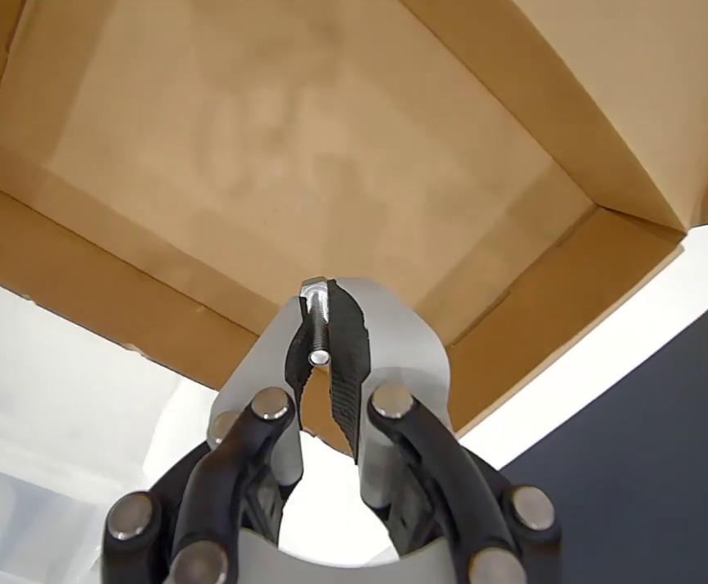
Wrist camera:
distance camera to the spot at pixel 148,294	23 cm
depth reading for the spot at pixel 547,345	21 cm
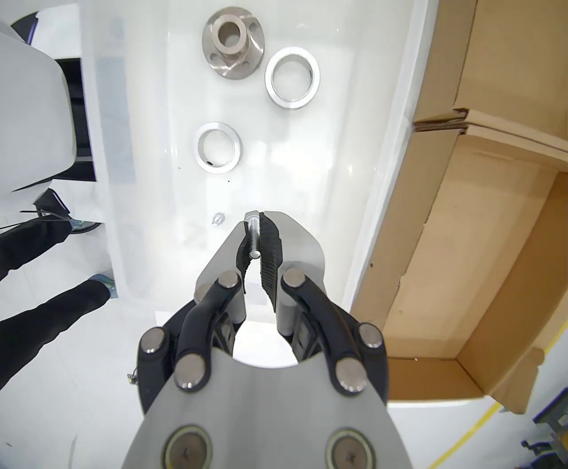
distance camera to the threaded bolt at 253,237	12 cm
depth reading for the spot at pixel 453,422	147 cm
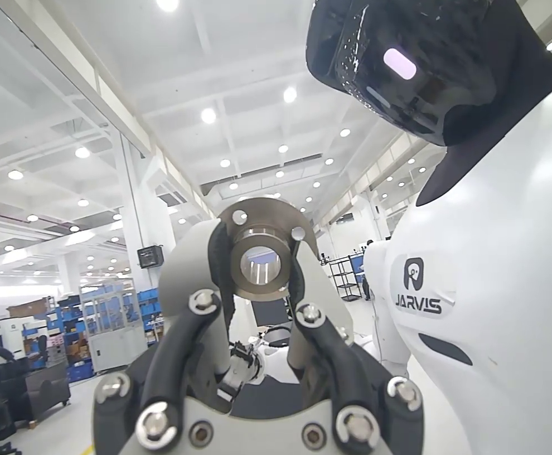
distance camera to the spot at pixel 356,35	29 cm
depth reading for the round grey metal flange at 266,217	13 cm
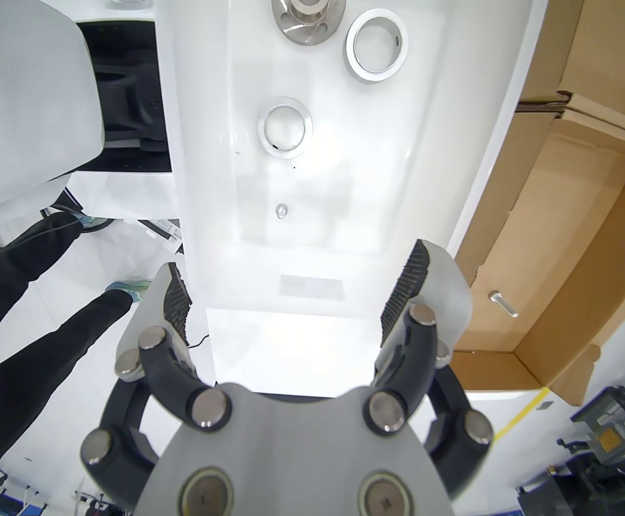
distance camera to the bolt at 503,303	29 cm
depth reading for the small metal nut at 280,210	25 cm
